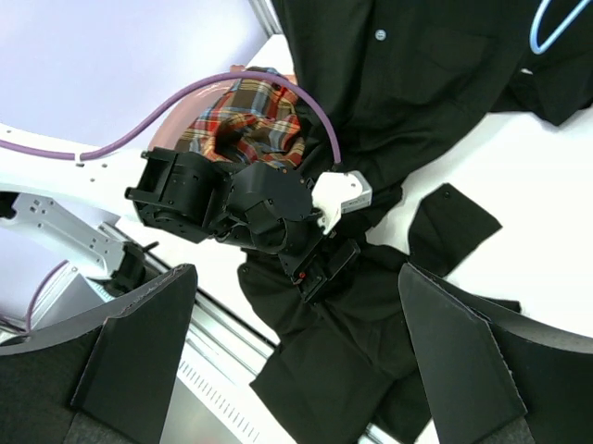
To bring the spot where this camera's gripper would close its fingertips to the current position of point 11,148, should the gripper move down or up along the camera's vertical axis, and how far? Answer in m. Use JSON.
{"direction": "up", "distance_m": 0.093}

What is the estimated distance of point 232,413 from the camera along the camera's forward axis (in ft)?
1.786

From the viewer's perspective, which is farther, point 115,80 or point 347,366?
point 115,80

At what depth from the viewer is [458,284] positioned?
516mm

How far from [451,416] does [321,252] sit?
0.353m

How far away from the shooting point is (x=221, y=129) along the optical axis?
25.31 inches

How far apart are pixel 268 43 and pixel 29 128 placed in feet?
2.131

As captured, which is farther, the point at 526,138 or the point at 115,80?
the point at 115,80

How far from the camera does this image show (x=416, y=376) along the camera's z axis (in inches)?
17.91

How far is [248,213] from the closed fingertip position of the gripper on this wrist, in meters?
0.202

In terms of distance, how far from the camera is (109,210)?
356mm

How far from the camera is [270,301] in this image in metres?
0.562

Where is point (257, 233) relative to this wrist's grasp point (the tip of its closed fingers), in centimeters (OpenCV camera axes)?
(-4.1, -1.2, 21.2)

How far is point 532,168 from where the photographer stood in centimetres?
56.0

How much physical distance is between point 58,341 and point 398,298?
0.443 m

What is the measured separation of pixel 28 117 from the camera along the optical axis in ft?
2.348

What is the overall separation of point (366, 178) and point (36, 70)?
67.2 cm

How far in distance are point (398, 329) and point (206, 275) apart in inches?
15.47

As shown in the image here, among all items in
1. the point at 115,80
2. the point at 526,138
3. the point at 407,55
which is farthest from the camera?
the point at 115,80

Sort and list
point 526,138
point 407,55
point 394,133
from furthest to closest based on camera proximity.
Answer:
point 526,138, point 394,133, point 407,55

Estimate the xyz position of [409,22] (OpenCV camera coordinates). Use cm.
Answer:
(13.2, -24.7, 43.5)

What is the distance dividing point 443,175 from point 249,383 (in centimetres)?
46.0

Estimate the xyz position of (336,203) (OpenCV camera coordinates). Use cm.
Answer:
(4.1, -2.4, 40.3)

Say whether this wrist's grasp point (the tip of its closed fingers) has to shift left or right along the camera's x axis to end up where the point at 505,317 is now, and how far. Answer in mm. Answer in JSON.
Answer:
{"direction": "right", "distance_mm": 53}

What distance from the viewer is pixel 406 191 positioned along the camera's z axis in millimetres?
624

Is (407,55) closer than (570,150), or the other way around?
(407,55)

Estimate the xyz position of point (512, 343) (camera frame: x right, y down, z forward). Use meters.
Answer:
(0.043, 0.024, 0.072)
